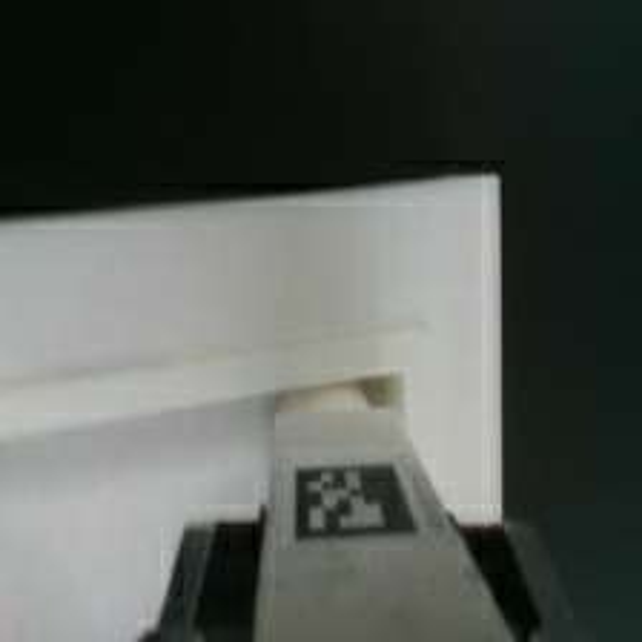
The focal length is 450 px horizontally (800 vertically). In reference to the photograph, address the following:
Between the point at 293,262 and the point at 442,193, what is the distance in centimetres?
3.9

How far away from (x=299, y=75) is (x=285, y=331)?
47 mm

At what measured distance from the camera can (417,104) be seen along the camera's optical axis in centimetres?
14.1

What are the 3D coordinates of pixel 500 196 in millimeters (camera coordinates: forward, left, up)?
(147, -57, 22)

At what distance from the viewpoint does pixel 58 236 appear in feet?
0.345

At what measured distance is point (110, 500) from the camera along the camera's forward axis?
0.451ft

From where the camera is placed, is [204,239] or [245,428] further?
[245,428]

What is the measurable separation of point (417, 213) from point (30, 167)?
107 millimetres

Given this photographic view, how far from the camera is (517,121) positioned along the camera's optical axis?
0.146m

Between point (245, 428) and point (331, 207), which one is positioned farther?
point (245, 428)

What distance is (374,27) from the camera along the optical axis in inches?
5.38

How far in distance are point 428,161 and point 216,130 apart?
6.5cm

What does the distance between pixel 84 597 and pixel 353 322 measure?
9.7cm

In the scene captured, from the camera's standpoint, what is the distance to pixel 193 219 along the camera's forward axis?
0.109 metres

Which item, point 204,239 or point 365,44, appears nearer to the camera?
point 204,239

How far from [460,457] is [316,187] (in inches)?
2.40

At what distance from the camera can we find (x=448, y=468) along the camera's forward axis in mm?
124

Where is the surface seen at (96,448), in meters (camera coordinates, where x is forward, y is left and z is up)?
(0.136, 0.069, -0.022)

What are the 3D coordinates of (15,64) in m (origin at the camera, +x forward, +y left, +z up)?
(0.124, 0.085, 0.039)

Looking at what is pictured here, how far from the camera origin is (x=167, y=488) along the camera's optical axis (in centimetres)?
14.0

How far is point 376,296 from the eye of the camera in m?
0.117
